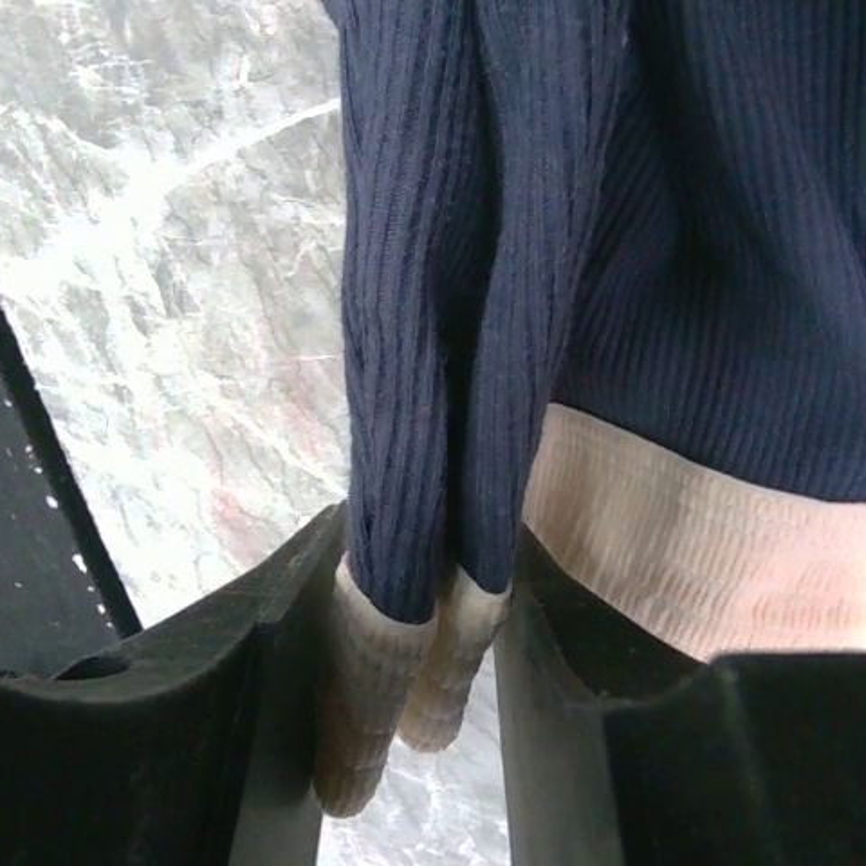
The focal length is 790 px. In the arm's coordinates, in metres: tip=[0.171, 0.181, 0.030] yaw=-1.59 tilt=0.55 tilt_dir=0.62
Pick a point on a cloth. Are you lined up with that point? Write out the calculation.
Cloth: at (664, 175)
Where the gripper would land: (457, 473)
Offset right in the image ≈ 0.037 m
Offset up in the image ≈ 0.064 m
Image right, in the arm's axes = (cos(yaw), sin(yaw)) = (cos(-1.59), sin(-1.59)) = (-0.019, -1.000)
Image up, in the arm's axes = (-sin(yaw), cos(yaw)) = (1.000, -0.019)
Move = offset right × image right + offset up × image up = 0.037 × (-0.019, -1.000) + 0.064 × (1.000, -0.019) = (0.063, -0.038) m
Target = tip + move = (0.171, 0.181) + (0.063, -0.038) = (0.234, 0.143) m
Length of the move = √(0.063² + (-0.038)²) = 0.074 m
Lined up (within 0.02 m)? 0.074 ≥ 0.02, so no
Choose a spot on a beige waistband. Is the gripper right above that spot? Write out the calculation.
Beige waistband: at (744, 567)
Where the gripper would land: (457, 473)
Offset right in the image ≈ 0.058 m
Offset up in the image ≈ 0.004 m
Image right, in the arm's axes = (cos(yaw), sin(yaw)) = (cos(-1.59), sin(-1.59)) = (-0.019, -1.000)
Image up, in the arm's axes = (-sin(yaw), cos(yaw)) = (1.000, -0.019)
Move = offset right × image right + offset up × image up = 0.058 × (-0.019, -1.000) + 0.004 × (1.000, -0.019) = (0.003, -0.058) m
Target = tip + move = (0.171, 0.181) + (0.003, -0.058) = (0.174, 0.123) m
Length of the move = √(0.003² + (-0.058)²) = 0.058 m
Lined up (within 0.02 m)? 0.058 ≥ 0.02, so no
